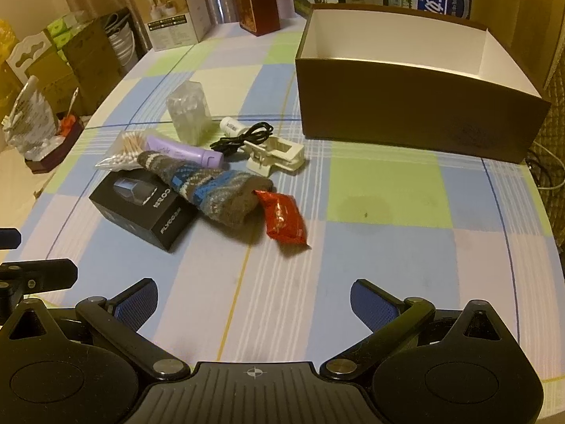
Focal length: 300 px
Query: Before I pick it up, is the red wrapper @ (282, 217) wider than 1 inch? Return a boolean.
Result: True
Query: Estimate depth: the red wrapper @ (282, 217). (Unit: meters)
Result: Roughly 0.282 meters.
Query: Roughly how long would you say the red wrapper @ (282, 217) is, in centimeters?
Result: About 5.4 centimeters, I think.
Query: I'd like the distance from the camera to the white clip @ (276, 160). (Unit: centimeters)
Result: Maybe 35.6 centimeters.
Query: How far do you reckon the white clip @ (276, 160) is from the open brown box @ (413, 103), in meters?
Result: Just about 0.182 meters.
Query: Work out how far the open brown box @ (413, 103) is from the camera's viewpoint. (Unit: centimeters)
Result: It's 29.5 centimeters away.
